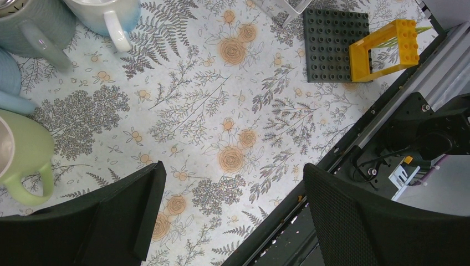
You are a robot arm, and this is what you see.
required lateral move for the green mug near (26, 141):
left
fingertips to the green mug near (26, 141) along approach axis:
0.070 m
